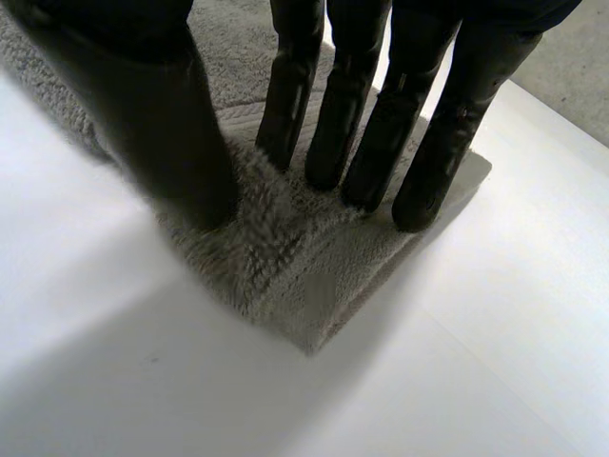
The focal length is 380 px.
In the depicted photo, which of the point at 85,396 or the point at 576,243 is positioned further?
the point at 576,243

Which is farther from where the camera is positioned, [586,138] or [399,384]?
[586,138]

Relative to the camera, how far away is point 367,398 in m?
0.157

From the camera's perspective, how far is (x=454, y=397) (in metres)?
0.172

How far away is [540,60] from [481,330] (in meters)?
0.508

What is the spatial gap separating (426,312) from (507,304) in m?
0.059

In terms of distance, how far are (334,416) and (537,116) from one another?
49.7 cm

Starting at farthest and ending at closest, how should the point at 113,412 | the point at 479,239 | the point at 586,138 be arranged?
the point at 586,138, the point at 479,239, the point at 113,412

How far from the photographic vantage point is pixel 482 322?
205mm

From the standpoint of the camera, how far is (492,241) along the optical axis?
253 millimetres

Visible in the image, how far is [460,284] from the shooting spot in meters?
0.215

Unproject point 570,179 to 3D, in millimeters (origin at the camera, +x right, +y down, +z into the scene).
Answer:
(285, -49, 393)

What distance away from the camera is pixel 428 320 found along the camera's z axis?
0.634 feet

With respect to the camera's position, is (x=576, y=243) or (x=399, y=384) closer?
(x=399, y=384)

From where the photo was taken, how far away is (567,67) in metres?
0.519

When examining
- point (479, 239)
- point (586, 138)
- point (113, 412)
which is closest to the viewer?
point (113, 412)

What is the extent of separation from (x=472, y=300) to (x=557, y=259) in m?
0.098

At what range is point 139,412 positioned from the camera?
128mm

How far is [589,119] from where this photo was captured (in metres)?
0.526

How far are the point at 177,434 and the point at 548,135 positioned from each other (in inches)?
20.08

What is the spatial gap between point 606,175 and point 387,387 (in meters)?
0.444

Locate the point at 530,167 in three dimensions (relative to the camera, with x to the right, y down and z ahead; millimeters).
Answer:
(231, -59, 375)

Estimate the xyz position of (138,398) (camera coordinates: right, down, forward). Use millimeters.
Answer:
(-57, 61, 130)
